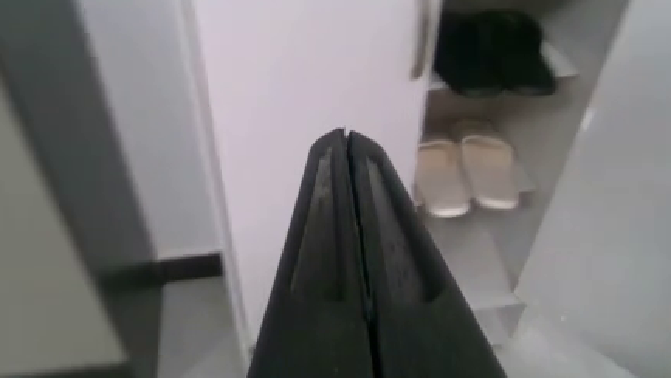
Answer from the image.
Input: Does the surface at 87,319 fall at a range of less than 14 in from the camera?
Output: Nope
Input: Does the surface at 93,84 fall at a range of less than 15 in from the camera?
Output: Nope
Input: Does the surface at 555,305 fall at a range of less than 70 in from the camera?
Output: Yep
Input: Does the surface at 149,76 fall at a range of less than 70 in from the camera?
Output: Yep
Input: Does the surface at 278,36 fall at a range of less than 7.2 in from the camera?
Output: Nope
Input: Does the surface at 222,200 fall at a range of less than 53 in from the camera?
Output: Yep
